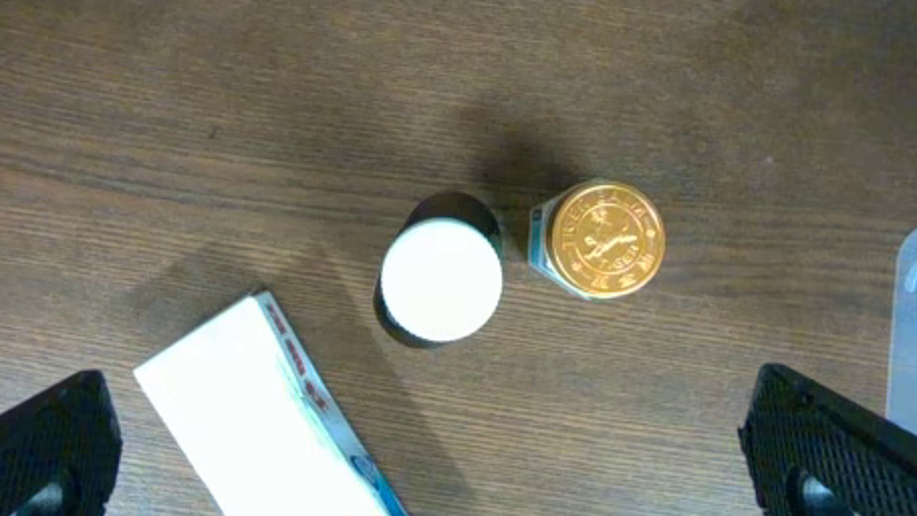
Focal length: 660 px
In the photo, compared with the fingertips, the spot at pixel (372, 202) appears higher.
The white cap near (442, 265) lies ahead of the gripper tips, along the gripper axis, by 6.4 cm.
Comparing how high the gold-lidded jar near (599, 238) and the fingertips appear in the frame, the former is higher.
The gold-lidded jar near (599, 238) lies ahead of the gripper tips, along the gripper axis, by 11.7 cm.
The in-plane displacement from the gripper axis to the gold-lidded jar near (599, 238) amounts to 5.5 cm right and 4.4 cm down.
